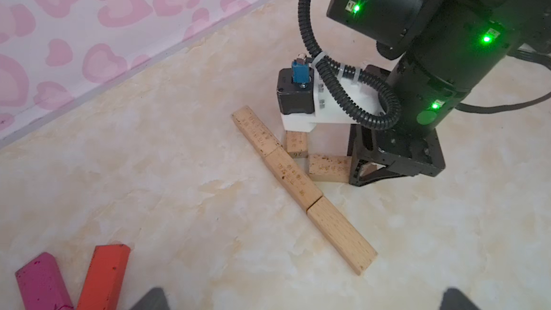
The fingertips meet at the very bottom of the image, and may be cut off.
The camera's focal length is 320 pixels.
(1) Tell me whether the red block at (103,282) is left or right of the end effector.
Solution: Left.
(2) How far ahead of the fingertips, in the direction they point, is the red block at (103,282)?
Solution: About 5.5 in.
